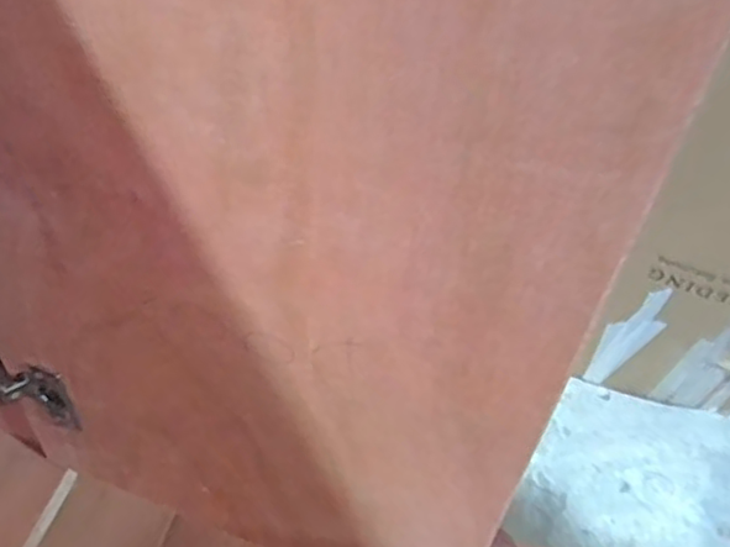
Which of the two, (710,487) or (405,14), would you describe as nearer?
(405,14)

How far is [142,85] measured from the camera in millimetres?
218

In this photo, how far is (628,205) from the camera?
0.199 metres

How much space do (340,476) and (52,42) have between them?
0.247 meters

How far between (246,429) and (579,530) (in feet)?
2.728

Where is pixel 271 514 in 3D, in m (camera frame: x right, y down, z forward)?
(-0.056, 0.140, 0.423)

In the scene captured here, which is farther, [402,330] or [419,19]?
[402,330]

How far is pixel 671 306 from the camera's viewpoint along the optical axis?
1.061 meters

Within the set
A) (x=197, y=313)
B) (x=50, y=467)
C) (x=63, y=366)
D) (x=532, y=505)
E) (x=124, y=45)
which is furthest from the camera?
(x=532, y=505)

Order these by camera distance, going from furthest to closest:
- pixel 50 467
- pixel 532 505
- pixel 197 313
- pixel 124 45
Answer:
pixel 532 505 → pixel 50 467 → pixel 197 313 → pixel 124 45

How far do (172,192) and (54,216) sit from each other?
0.068 meters

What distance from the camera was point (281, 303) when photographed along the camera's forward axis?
0.276 m

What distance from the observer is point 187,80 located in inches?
8.29

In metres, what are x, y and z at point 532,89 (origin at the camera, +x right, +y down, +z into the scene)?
(0.041, -0.046, 0.182)

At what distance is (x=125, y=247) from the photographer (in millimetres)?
282

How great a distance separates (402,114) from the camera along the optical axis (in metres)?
0.197

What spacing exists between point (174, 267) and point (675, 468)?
1.051 metres

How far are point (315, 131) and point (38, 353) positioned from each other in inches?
9.99

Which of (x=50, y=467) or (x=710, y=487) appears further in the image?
(x=710, y=487)

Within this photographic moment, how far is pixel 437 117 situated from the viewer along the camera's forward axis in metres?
0.195

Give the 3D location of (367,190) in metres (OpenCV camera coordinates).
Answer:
(0.000, -0.026, 0.222)

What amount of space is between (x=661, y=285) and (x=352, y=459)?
2.586 feet

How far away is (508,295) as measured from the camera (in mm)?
237
